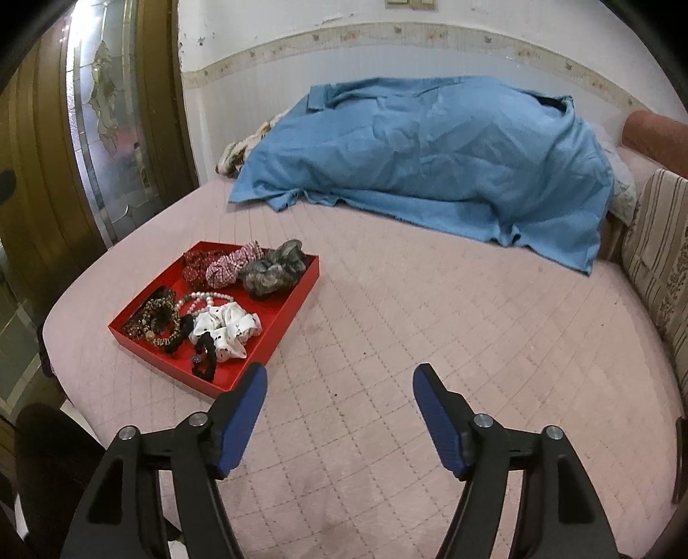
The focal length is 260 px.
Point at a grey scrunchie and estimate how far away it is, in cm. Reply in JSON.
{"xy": [273, 269], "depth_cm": 30.7}
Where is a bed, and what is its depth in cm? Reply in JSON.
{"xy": [430, 344], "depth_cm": 29.6}
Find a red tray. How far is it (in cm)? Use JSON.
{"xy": [281, 320], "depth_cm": 29.5}
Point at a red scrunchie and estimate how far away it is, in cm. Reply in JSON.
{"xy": [196, 265], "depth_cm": 37.9}
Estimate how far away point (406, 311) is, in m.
0.340
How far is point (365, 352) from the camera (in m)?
0.292
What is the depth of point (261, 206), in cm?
62.0
